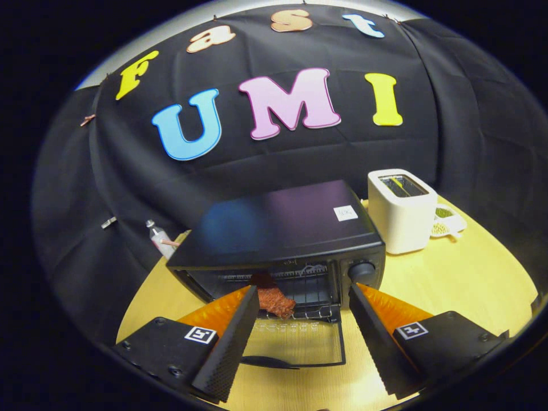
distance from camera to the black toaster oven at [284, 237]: 0.232 metres
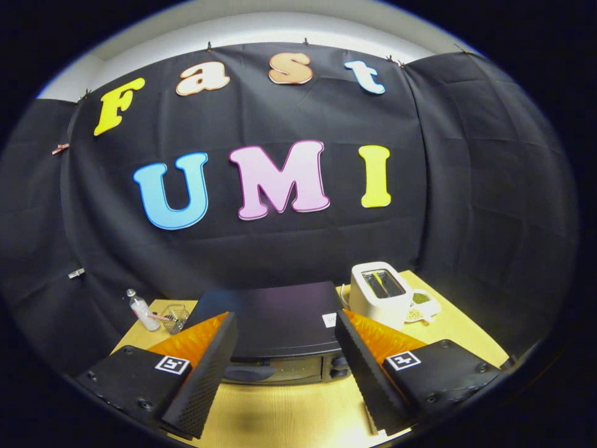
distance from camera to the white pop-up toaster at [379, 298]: 0.395 metres
